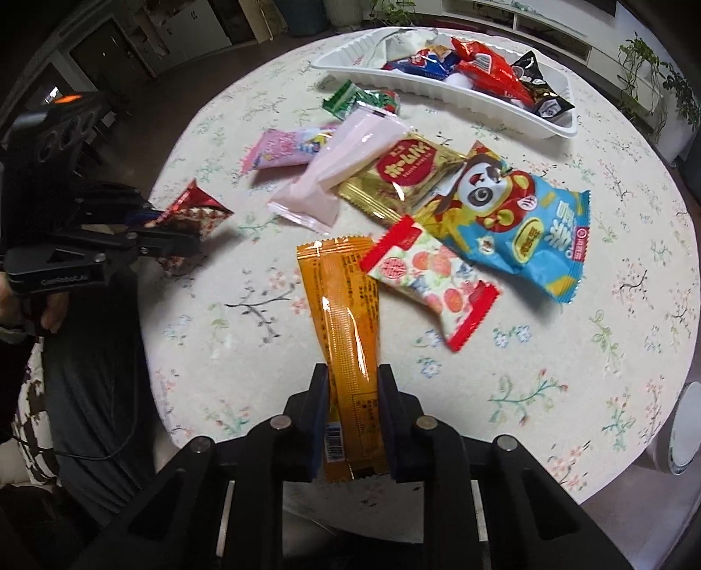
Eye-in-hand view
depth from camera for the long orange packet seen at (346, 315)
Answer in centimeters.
Somewhere near 13.0 centimeters.
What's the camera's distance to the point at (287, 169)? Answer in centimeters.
Its depth is about 18.6 centimeters.
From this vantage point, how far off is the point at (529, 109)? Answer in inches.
6.3 inches.
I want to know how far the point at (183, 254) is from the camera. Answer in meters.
The point at (183, 254) sits about 0.149 meters away.
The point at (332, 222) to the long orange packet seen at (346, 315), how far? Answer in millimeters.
About 66 millimeters, straight-line.
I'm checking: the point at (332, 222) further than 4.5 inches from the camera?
Yes.
